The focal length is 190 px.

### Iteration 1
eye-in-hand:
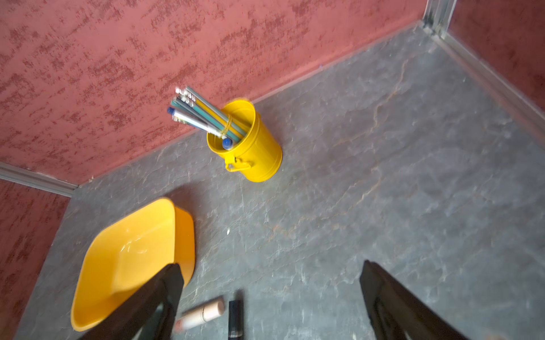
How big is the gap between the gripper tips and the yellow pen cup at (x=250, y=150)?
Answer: Approximately 21.7 centimetres

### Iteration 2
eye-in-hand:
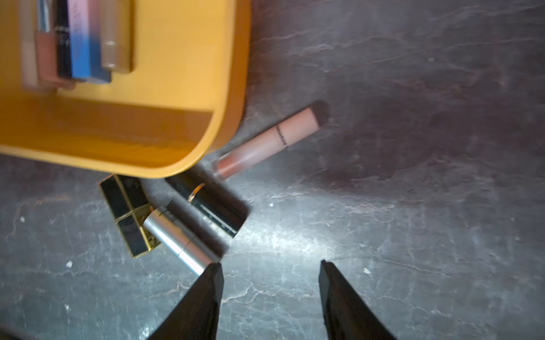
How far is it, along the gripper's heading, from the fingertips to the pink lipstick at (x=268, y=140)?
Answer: Approximately 7.9 centimetres
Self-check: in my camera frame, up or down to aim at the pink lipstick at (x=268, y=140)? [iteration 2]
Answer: Up
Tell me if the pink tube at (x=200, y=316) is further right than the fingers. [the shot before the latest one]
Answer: No
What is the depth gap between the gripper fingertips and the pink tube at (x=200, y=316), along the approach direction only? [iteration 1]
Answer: Approximately 10.5 centimetres
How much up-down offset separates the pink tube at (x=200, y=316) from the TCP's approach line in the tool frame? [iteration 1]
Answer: Down: 24.1 centimetres
